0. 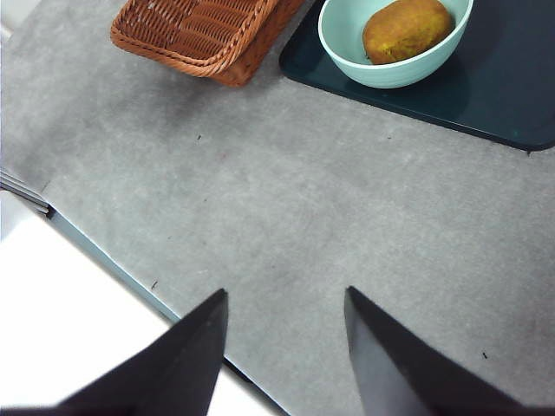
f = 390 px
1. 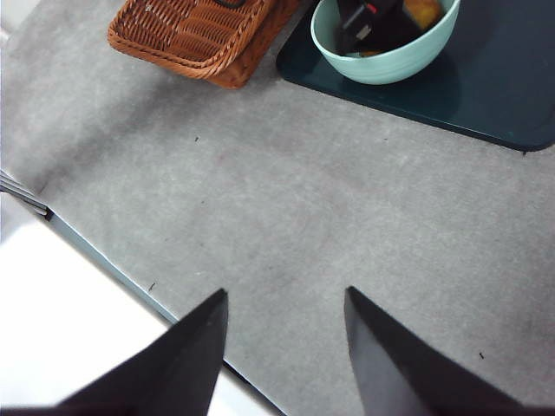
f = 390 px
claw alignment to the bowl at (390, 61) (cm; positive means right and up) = 8, 7
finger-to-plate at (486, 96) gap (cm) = 28
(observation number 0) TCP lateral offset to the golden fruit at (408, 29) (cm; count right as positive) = 10
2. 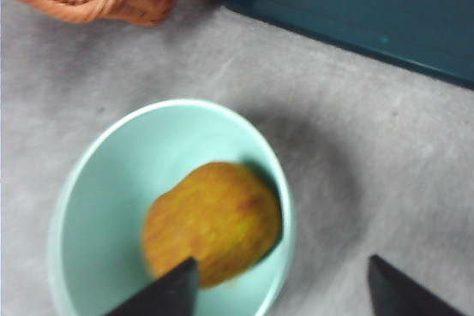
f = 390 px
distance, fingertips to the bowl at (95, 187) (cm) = 12
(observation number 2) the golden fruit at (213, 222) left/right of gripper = left
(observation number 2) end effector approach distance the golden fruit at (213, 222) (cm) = 5
